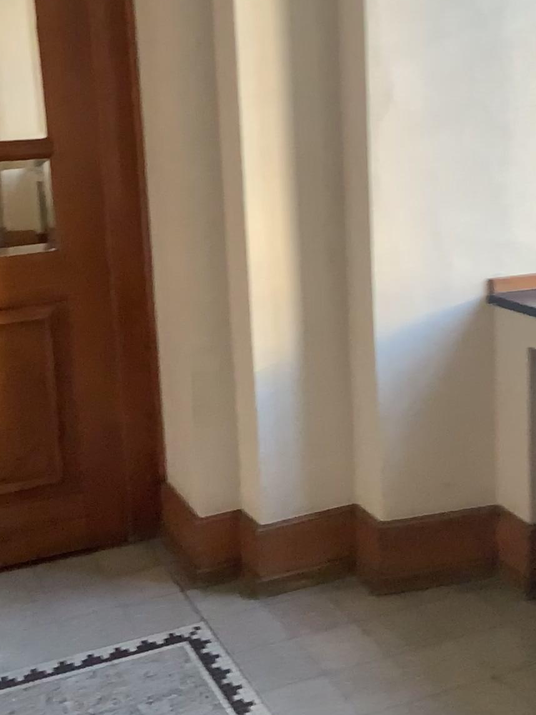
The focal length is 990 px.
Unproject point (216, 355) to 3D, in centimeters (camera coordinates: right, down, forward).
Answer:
(-17, -1, 317)

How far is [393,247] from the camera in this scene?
9.78ft

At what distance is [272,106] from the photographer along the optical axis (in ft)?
9.55

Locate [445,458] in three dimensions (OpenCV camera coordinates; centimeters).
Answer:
(56, 31, 321)

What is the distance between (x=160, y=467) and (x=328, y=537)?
660 mm

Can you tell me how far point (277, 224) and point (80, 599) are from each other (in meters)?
1.33

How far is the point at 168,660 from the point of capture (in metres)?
2.84

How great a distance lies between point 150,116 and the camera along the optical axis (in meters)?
3.02

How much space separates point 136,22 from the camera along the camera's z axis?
9.73 feet

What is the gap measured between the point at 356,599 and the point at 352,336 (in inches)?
31.5

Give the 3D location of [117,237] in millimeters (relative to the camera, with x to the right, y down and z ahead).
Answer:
(-511, -404, 3327)

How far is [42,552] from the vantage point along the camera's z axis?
11.5 feet

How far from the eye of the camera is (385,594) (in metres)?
3.16

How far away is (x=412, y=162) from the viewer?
2931 mm

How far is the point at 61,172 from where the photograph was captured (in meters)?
3.23

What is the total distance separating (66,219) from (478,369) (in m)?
1.43
